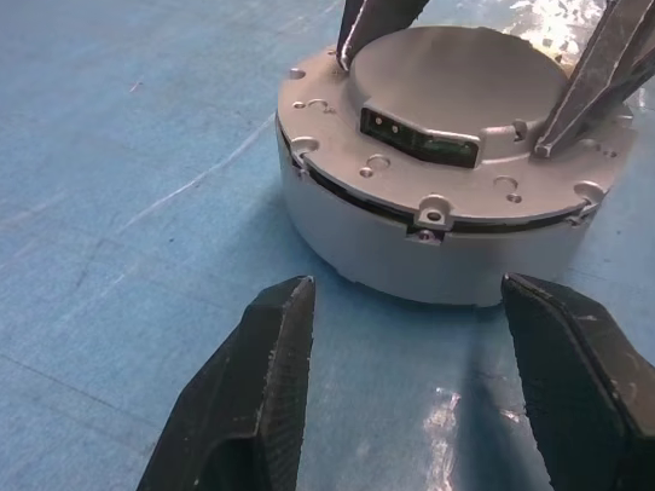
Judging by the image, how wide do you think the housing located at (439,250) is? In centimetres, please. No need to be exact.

9 cm wide.

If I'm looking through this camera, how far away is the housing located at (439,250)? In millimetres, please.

I'd say 101 mm.

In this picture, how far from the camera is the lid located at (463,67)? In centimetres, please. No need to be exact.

The lid located at (463,67) sits about 12 cm away.

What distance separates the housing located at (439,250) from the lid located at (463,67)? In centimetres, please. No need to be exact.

It comes to 5 cm.

